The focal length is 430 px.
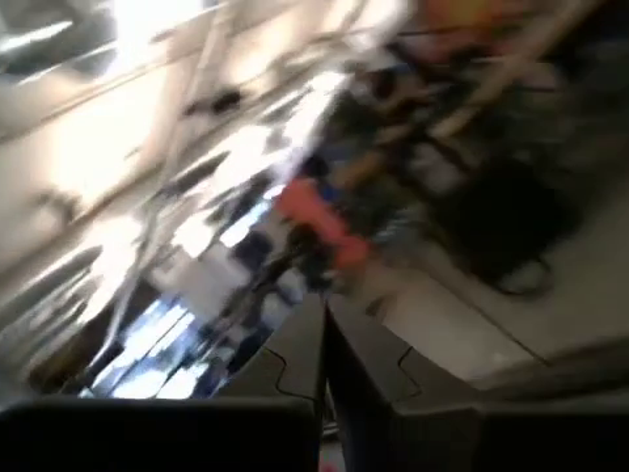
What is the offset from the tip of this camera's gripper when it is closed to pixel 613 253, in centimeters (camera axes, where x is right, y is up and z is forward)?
(129.8, -5.8, 182.4)

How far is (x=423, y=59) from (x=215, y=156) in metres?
2.353

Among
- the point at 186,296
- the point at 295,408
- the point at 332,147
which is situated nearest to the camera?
the point at 295,408

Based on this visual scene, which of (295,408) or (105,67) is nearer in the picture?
(295,408)

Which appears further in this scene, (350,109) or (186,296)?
(186,296)

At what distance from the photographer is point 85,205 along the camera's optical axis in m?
3.839

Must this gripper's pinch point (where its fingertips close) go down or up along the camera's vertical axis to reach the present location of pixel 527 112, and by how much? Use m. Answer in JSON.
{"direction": "up", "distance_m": 0.723}

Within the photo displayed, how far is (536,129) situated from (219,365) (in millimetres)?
4118

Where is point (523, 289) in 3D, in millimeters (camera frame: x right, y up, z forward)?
(1075, -275, 2268)

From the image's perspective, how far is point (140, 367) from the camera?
5160mm

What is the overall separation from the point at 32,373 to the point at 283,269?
10.632ft

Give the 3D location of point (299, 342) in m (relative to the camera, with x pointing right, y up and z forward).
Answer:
(-0.003, -0.019, 0.076)

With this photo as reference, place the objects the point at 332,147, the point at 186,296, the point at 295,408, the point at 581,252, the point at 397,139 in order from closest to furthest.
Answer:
the point at 295,408 < the point at 581,252 < the point at 397,139 < the point at 332,147 < the point at 186,296

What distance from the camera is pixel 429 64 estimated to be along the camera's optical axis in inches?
125.54

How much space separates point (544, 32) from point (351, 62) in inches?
77.37

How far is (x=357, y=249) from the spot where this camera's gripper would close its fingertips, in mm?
4483

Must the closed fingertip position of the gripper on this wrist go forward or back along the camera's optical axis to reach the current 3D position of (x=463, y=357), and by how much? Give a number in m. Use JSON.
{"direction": "forward", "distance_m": 2.145}

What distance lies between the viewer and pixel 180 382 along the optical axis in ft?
16.694

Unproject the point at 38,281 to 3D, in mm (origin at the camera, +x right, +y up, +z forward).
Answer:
(-2743, -449, 4021)

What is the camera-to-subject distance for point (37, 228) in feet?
11.776

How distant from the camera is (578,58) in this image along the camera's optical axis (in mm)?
2375

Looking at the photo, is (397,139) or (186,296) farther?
(186,296)

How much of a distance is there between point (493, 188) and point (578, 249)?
1.660ft

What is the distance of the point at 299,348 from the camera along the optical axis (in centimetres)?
7.4

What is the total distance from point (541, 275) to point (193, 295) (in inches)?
155.81

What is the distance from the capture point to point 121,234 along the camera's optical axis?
4.502 m

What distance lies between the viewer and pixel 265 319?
4992 mm
